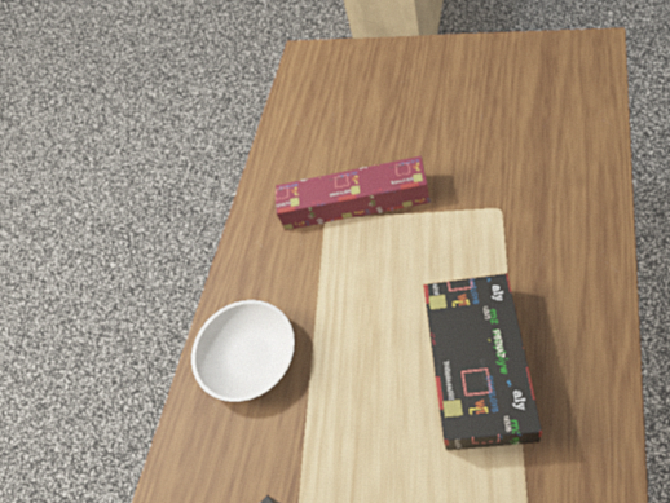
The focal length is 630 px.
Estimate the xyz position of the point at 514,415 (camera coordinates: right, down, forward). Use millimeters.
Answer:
(170, 155, 603)

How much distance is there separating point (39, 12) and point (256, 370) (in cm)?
228.8

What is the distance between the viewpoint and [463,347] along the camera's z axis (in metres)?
0.65

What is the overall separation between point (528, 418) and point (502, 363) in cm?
5.7

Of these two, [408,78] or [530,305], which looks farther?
[408,78]

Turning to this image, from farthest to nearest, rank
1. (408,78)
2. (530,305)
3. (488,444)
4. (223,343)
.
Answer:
(408,78) > (223,343) > (530,305) > (488,444)

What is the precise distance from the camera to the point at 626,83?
82.7 cm

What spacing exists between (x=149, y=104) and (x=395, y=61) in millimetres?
1284

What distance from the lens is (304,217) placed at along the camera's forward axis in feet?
2.63

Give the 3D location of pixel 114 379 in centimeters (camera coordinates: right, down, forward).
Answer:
(-52.9, 30.7, 151.5)

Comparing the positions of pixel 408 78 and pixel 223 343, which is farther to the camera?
pixel 408 78

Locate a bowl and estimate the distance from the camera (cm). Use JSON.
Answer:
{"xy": [242, 351], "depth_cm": 74.2}

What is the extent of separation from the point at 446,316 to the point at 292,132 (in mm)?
386

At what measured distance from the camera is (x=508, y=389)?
616 mm

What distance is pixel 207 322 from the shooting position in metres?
0.74

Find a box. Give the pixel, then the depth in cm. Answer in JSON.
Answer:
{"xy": [352, 193], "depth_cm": 77.9}

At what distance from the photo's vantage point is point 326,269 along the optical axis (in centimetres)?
77.8

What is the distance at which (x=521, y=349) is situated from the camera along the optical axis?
2.078ft

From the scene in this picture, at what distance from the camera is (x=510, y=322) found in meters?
0.65
